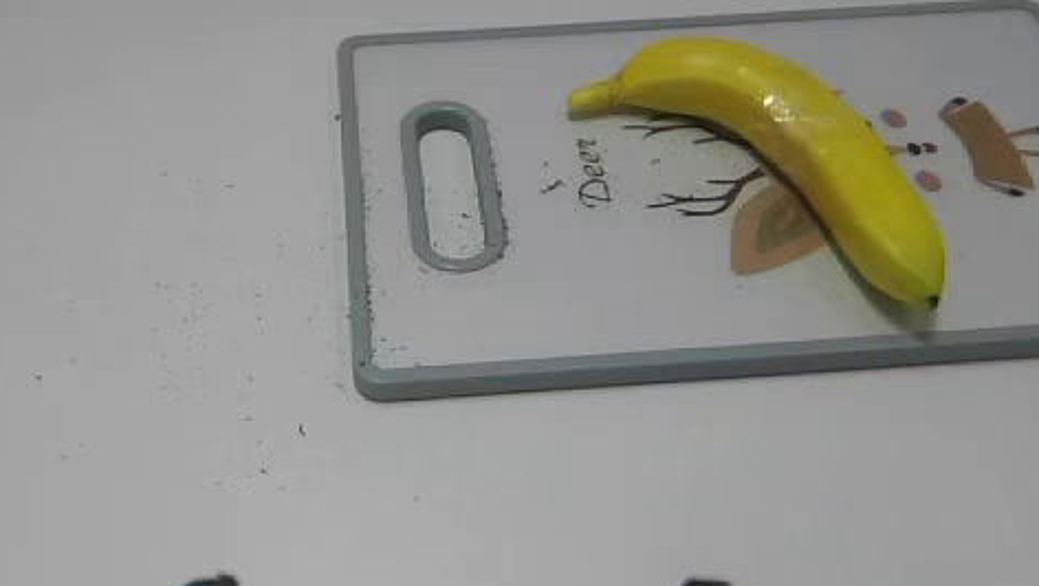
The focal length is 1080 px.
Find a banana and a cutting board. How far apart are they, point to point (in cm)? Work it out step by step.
Banana: pixel (767, 98), depth ≈ 47.3 cm
Cutting board: pixel (536, 250), depth ≈ 46.3 cm
Offset in the image plane ≈ 12.1 cm
Depth offset = 47.3 - 46.3 = 1.0 cm
Distance = sqrt(offset in the image plane^2 + depth offset^2) = sqrt(12.1^2 + 1.0^2) = 12.1 cm
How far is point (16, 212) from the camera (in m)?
0.496
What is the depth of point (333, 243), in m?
0.476
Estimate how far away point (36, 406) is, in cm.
42.5
